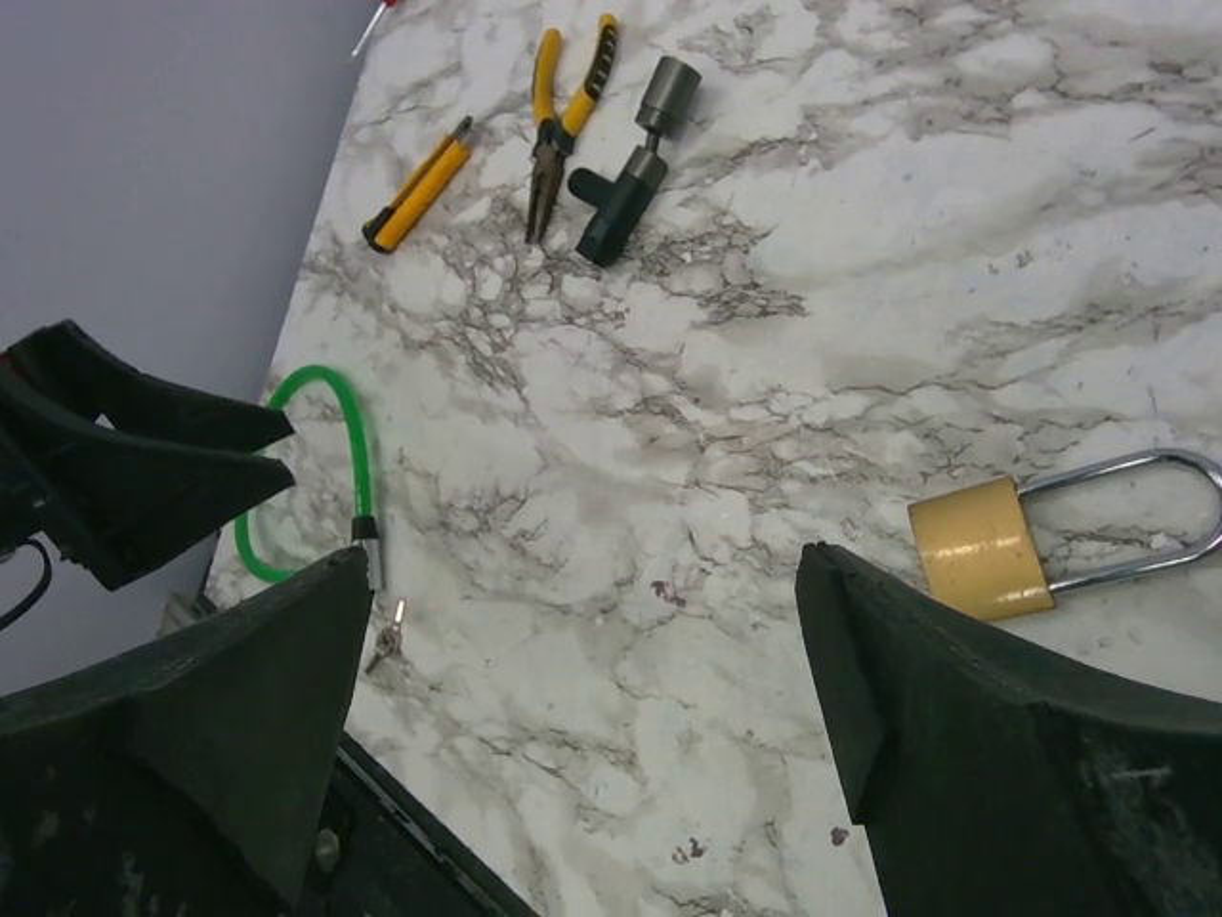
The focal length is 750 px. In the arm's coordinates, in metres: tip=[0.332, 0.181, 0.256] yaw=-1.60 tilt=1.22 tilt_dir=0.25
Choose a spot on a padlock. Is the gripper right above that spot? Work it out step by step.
Padlock: at (982, 564)
Spot straight below the gripper: (928, 611)
Offset right in the picture ≈ 0.030 m
Offset up in the picture ≈ 0.017 m
Picture right, in the arm's axes = (cos(yaw), sin(yaw)) = (cos(-1.60), sin(-1.60)) = (-0.029, -1.000)
Picture up, in the arm's axes = (-sin(yaw), cos(yaw)) = (1.000, -0.029)
Move = offset right * picture right + offset up * picture up = 0.030 * (-0.029, -1.000) + 0.017 * (1.000, -0.029) = (0.016, -0.030) m
Goal = tip + move = (0.332, 0.181) + (0.016, -0.030) = (0.348, 0.151) m
Length of the move = sqrt(0.016^2 + (-0.030)^2) = 0.034 m
Lined up (within 0.02 m)? 0.034 >= 0.02, so no
